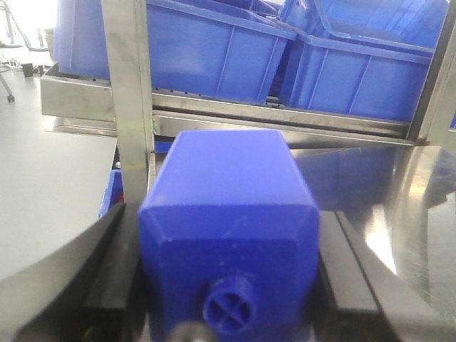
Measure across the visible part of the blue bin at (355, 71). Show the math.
Physical size: about 14.6 cm
Edges: (349, 114), (360, 45)
Size in pixels = sqrt((360 - 349)^2 + (114 - 45)^2) = 70 px
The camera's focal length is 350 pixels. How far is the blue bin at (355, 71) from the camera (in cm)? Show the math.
Depth = focal length * physical size / size in pixels = 350 * 14.6 / 70 = 73.0 cm
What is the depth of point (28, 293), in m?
0.07
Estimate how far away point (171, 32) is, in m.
0.66
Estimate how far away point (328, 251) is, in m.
0.09
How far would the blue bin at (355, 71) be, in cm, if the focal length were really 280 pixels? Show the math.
Depth = focal length * physical size / size in pixels = 280 * 14.6 / 70 = 58.4 cm
